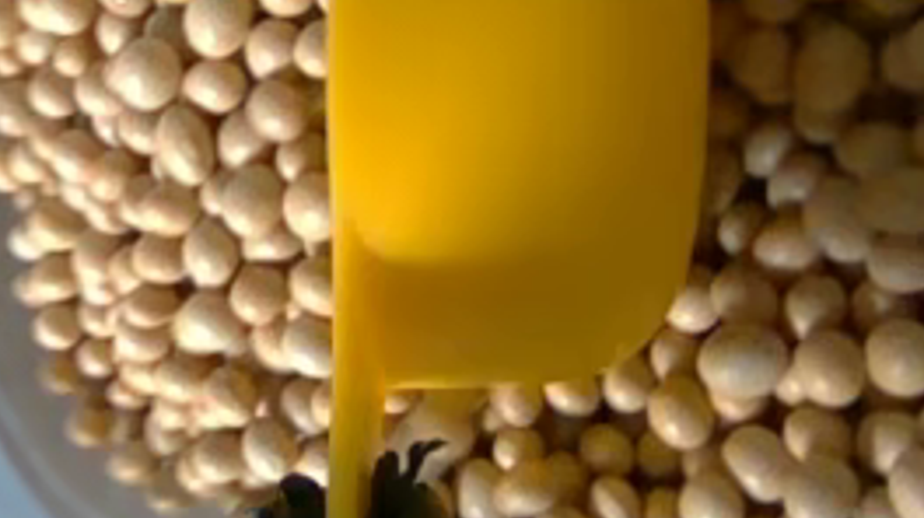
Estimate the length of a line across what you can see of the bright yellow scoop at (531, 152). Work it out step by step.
Actual size ≈ 3.1 cm
Opposite edges: (330, 152), (701, 152)
Size in the image = 701 - 330 = 371 px
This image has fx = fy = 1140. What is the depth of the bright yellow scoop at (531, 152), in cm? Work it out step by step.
Depth = focal length · actual size / size in the image = 1140 · 3.1 / 371 = 9.5 cm
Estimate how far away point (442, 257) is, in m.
0.095
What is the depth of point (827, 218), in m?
0.097
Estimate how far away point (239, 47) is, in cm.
12.4
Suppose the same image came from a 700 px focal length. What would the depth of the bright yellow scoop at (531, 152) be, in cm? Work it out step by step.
Depth = focal length · actual size / size in the image = 700 · 3.1 / 371 = 5.8 cm
